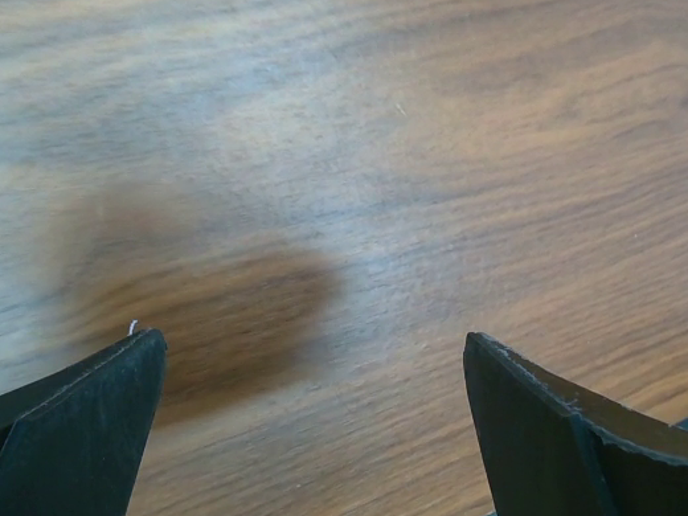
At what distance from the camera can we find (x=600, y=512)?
7.3cm

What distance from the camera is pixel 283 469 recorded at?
196 millimetres

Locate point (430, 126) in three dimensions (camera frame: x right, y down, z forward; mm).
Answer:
(33, -50, 197)

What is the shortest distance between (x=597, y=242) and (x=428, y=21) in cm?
12.7

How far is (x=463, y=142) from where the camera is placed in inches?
8.00

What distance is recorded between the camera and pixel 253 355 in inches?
7.28

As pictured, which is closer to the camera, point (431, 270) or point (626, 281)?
point (431, 270)

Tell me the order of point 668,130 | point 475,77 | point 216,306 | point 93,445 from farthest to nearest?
1. point 668,130
2. point 475,77
3. point 216,306
4. point 93,445

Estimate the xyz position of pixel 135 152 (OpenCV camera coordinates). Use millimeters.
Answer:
(-65, -33, 160)

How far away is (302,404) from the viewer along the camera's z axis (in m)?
0.195

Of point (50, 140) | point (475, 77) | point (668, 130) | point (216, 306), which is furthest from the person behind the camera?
point (668, 130)

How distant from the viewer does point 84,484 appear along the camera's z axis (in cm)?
10.1

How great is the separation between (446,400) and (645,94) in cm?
16.6

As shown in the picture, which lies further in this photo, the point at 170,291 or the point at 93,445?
the point at 170,291

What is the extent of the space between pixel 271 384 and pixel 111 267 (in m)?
0.069

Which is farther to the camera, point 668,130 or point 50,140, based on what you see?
point 668,130

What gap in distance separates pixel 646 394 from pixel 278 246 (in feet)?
0.705

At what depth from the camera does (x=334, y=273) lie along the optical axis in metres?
0.191

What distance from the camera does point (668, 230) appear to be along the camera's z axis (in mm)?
255

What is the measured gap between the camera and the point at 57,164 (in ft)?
0.502

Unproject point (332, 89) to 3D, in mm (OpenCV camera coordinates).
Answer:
(-4, -59, 180)

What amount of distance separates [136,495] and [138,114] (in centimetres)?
12.9

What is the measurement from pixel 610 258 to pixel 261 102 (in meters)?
0.177
